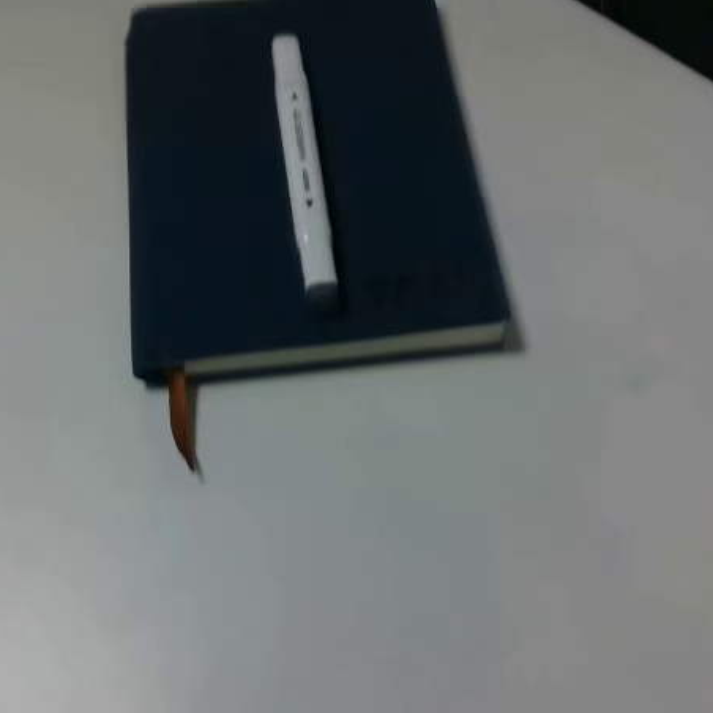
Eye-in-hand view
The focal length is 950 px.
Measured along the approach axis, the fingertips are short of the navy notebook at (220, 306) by 27.5 cm.
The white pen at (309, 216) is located 29.4 cm from the end effector's fingertips.
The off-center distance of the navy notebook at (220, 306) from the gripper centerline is 3.8 cm to the left.
